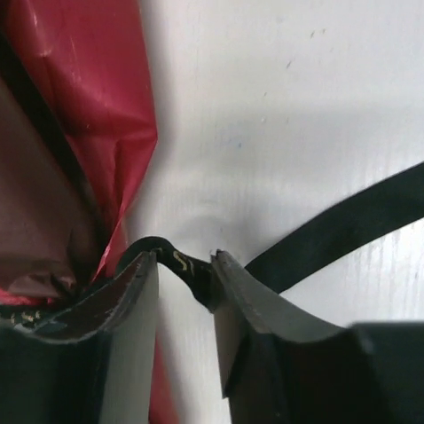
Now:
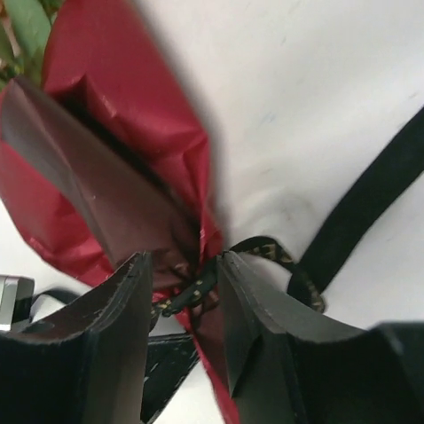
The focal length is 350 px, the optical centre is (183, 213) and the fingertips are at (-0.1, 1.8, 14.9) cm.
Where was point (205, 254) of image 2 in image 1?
[101, 274]
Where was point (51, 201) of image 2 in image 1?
out of view
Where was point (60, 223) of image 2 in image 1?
out of view
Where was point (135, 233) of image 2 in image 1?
[18, 235]
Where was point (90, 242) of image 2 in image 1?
out of view
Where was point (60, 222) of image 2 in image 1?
out of view
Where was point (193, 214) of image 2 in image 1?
[104, 218]
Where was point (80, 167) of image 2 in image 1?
out of view
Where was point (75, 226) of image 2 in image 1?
out of view
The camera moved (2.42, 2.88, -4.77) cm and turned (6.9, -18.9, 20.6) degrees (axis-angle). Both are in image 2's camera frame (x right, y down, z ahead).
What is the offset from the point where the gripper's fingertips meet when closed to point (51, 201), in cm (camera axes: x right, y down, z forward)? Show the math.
In image 1: out of view, so can't triangulate
Depth by eye ≈ 26.1 cm
Right of the camera = (x - centre x) · depth / focal length = (51 - 183) · 26.1 / 350 = -9.8 cm
Down from the camera = (y - centre y) · depth / focal length = (201 - 213) · 26.1 / 350 = -0.9 cm
Offset = (right, down, depth) - fingertips = (-9.8, -0.9, 26.1) - (-0.1, 1.8, 14.9) = (-9.7, -2.7, 11.2) cm
Is that point where the fingertips would close? no
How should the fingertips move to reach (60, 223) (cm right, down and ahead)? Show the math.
In image 1: out of view, so can't triangulate
Depth by eye ≈ 27.6 cm
Right of the camera = (x - centre x) · depth / focal length = (60 - 183) · 27.6 / 350 = -9.7 cm
Down from the camera = (y - centre y) · depth / focal length = (223 - 213) · 27.6 / 350 = 0.8 cm
Offset = (right, down, depth) - fingertips = (-9.7, 0.8, 27.6) - (-0.1, 1.8, 14.9) = (-9.6, -1.0, 12.7) cm
Is that point where the fingertips would close? no
